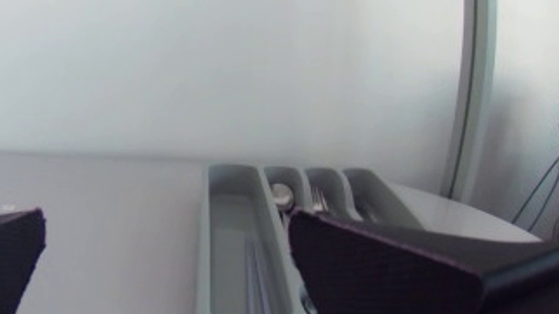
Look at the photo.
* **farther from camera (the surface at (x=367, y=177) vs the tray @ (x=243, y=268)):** The surface at (x=367, y=177).
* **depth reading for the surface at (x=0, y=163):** 0.621m.
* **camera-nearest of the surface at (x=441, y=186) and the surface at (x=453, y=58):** The surface at (x=441, y=186).
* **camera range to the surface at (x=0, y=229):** 0.066m.
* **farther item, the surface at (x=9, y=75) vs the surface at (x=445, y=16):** The surface at (x=445, y=16).
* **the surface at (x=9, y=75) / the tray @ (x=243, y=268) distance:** 0.621m.
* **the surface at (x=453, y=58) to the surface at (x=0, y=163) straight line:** 1.059m.
